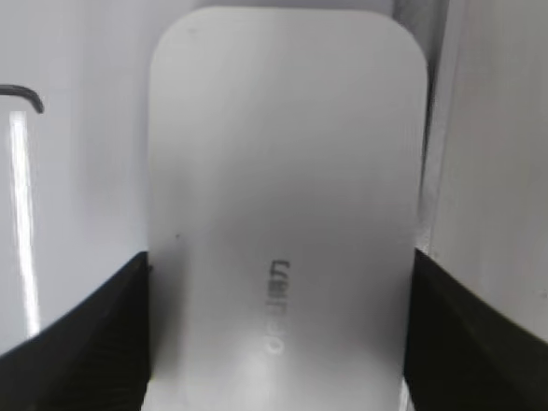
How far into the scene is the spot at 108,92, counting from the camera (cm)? 14.4 cm
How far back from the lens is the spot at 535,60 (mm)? 134 mm
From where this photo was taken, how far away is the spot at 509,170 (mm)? 144 mm
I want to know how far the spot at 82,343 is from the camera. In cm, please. 7.9 cm
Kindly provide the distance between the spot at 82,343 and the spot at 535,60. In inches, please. 5.5 in
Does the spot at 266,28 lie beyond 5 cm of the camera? Yes
